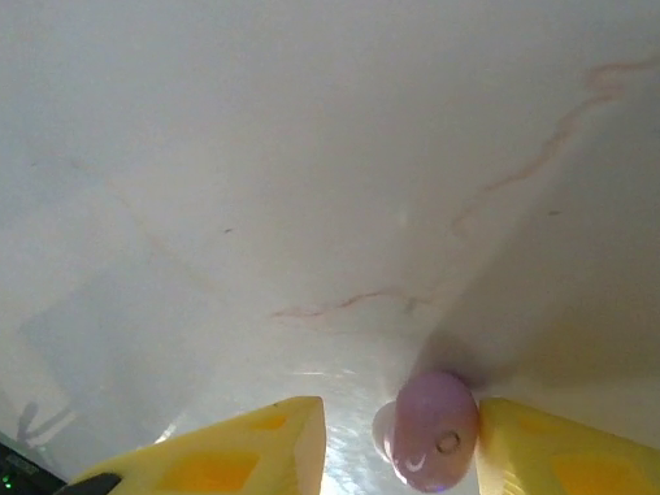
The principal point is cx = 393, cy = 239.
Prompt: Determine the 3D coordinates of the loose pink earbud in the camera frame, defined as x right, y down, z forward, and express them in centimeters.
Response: [0.6, 3.2, 8.6]

